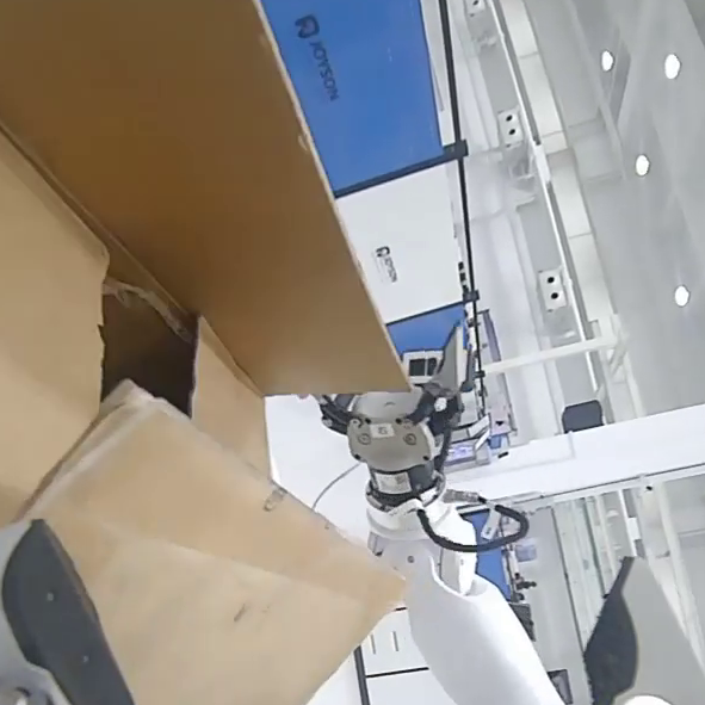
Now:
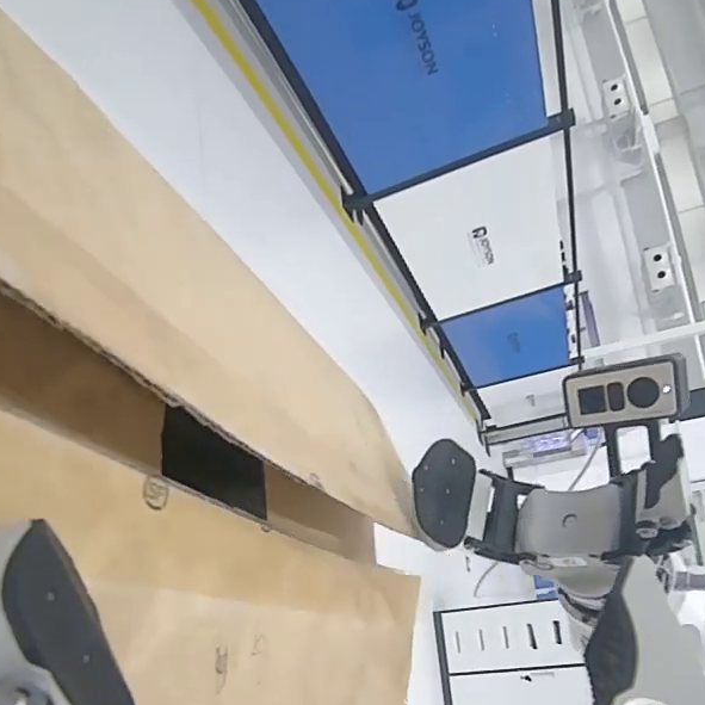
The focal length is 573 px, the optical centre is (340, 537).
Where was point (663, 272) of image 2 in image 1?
[556, 293]
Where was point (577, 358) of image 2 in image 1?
[479, 372]
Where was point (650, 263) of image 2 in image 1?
[544, 284]
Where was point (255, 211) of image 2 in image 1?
hidden
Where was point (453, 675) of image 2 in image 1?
[370, 677]
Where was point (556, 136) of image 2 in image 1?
[451, 165]
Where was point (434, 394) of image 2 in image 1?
hidden
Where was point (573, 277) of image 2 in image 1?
[471, 296]
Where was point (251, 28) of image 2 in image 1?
hidden
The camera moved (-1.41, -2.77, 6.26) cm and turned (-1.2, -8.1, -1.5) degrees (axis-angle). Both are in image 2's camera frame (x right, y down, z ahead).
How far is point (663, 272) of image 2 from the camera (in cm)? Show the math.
Match in image 1: (556, 293)
Lens distortion: too large to triangulate
Depth: about 553.3 cm
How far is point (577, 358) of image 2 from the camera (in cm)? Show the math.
Match in image 1: (479, 372)
Lens distortion: small
With the camera's turn undone = (479, 372) rotated by (1.2, 8.1, 1.5) degrees = (574, 356)
Shift in x = 574 - 577 = -3 px, too small to triangulate
Depth: about 436.6 cm
